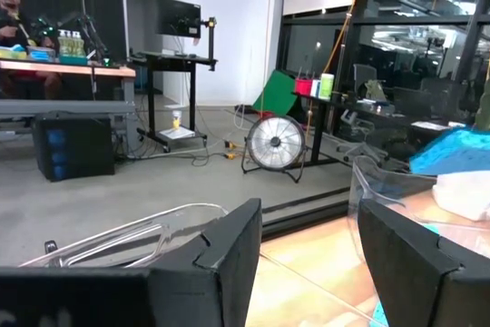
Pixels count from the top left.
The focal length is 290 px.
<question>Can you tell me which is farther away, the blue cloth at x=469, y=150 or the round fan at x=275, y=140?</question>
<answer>The round fan</answer>
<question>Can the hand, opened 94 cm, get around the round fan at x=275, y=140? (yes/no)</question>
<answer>Yes</answer>
